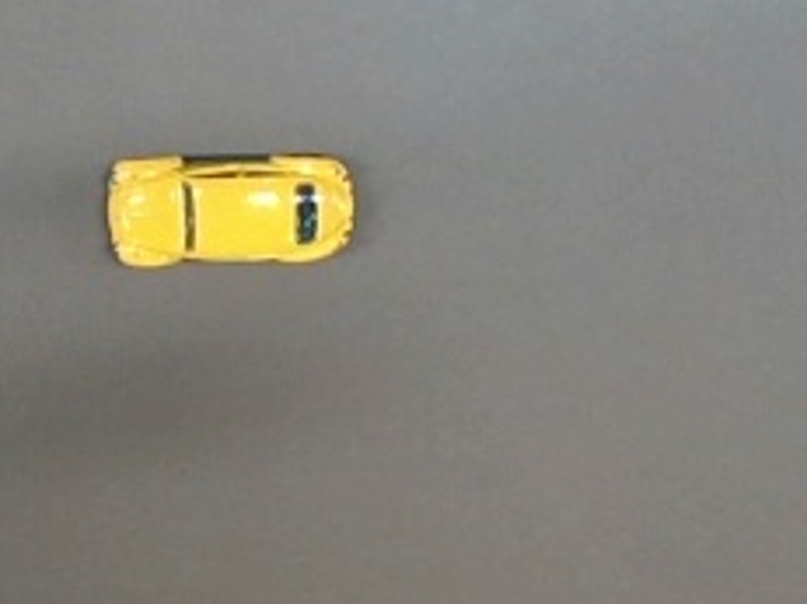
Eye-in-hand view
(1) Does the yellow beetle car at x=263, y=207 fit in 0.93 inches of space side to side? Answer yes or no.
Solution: no
